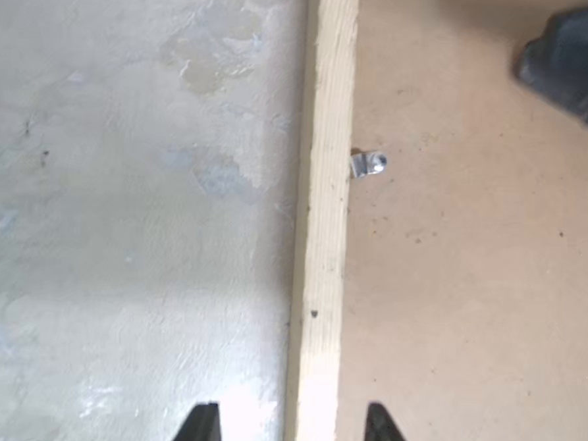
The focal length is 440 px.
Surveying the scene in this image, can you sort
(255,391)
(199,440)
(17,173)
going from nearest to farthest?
(199,440), (17,173), (255,391)

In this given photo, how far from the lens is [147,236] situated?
16.2cm

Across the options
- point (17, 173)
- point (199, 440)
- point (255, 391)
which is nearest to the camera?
point (199, 440)

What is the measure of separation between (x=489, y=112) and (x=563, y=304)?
8.1 centimetres

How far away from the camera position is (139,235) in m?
0.162

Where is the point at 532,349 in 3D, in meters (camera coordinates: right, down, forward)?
(0.098, 0.048, 0.188)

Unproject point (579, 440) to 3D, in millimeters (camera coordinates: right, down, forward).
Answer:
(119, 85, 195)

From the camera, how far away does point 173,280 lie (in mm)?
165

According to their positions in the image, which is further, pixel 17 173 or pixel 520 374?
pixel 520 374

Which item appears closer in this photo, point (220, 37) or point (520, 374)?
point (220, 37)

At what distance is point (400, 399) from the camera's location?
0.596 feet

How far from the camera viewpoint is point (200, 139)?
0.533ft

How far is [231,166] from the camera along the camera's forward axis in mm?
165

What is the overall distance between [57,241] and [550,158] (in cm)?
19.5

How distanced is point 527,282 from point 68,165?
0.602ft

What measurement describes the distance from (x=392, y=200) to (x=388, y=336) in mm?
50

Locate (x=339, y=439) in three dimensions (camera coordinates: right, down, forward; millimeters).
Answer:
(17, 78, 179)

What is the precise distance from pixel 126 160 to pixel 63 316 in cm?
5.6

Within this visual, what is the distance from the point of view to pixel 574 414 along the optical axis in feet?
0.636

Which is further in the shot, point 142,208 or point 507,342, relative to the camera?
point 507,342

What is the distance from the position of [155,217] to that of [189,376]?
57 millimetres

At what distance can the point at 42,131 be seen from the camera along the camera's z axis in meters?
0.153

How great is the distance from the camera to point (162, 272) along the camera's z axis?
0.164 meters
